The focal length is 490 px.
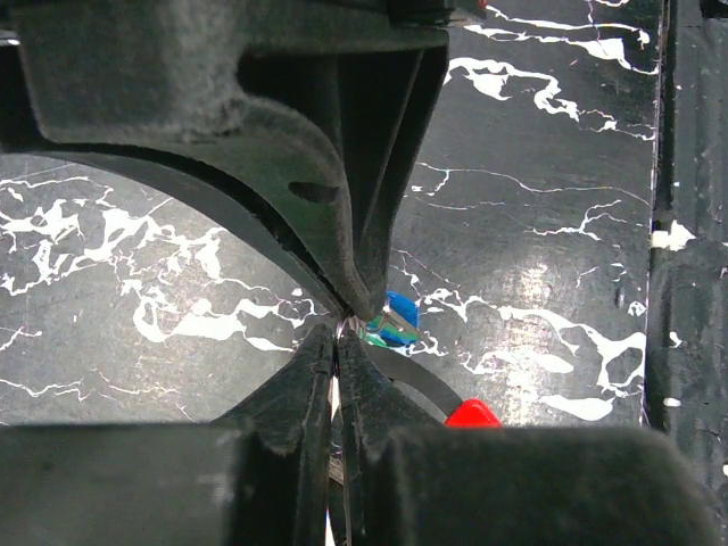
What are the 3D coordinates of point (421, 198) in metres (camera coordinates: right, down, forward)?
(0.026, -0.034, 0.229)

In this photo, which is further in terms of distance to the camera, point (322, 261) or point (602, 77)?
point (602, 77)

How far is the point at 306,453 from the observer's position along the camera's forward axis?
0.045m

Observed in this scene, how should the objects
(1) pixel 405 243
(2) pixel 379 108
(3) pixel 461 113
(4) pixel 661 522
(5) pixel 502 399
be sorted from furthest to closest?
(3) pixel 461 113, (1) pixel 405 243, (5) pixel 502 399, (2) pixel 379 108, (4) pixel 661 522

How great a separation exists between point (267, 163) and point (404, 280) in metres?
0.151

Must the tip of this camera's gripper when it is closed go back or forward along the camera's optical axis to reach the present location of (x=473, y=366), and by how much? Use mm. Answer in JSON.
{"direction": "forward", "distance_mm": 53}

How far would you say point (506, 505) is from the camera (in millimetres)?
30

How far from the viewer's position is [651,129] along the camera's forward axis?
0.773 ft

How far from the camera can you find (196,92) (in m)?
0.040

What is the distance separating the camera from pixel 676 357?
202mm

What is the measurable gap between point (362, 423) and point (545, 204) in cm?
18.0

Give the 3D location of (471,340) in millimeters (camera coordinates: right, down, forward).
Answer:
(44, 28, 205)

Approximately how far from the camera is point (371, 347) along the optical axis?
0.671 ft

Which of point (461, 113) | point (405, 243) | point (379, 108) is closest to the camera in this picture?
point (379, 108)

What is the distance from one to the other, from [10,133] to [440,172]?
0.199m

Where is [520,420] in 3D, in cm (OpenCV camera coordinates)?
(6.1, 5.8, 19.4)

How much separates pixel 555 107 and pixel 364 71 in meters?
0.178

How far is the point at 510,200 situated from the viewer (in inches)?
8.91

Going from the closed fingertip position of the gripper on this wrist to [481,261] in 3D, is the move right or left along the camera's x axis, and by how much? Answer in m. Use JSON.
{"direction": "right", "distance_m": 0.060}

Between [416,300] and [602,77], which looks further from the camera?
[602,77]

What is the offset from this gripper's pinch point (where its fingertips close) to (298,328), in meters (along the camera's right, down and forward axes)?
(-0.019, 0.005, 0.062)

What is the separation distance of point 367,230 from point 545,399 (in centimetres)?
11.8

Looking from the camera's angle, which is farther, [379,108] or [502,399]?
[502,399]

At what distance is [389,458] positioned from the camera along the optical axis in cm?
3.3

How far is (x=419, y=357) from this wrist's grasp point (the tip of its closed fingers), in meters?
0.066

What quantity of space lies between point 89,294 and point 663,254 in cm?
25.8

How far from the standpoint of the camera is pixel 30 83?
0.044m
